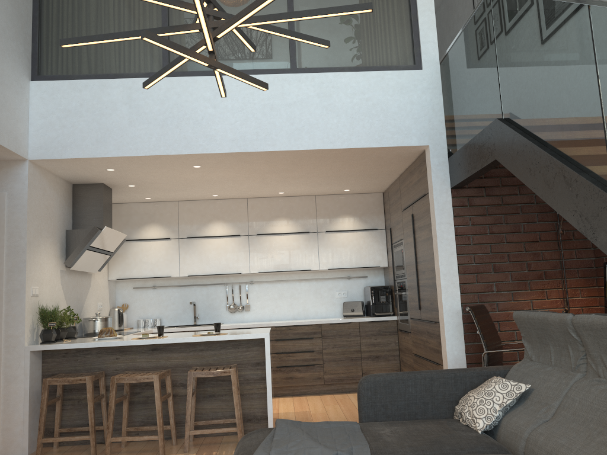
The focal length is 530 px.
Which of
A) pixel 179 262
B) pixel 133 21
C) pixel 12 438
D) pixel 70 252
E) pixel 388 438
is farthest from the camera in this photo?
pixel 179 262

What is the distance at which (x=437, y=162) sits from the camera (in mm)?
4616

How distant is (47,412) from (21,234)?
150 cm

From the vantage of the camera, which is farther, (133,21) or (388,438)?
(133,21)

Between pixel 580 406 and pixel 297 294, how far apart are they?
4674 mm

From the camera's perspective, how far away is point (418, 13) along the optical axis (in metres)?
4.80

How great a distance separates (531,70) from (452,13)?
5.16 metres

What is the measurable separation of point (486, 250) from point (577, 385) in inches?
86.7

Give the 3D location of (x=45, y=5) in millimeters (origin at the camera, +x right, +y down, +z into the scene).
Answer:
(-2307, -1984, 4699)

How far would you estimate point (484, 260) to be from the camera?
4520 mm

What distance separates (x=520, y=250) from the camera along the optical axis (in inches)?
179

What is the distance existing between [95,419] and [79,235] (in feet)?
6.18

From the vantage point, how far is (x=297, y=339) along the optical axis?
20.1 feet

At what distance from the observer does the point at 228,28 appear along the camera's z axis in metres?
1.86

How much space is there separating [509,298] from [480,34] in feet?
7.10

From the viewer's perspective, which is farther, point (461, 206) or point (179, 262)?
point (179, 262)

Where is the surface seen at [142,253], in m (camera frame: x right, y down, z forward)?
(-1.98, 0.32, 6.45)

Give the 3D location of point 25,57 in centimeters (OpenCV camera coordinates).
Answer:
(-237, -145, 448)

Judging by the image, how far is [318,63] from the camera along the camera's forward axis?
4738 mm

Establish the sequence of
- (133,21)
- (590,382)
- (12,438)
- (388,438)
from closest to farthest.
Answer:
(590,382), (388,438), (12,438), (133,21)

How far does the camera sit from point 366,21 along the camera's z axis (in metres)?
4.81

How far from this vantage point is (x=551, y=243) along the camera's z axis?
456cm

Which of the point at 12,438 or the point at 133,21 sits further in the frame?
the point at 133,21
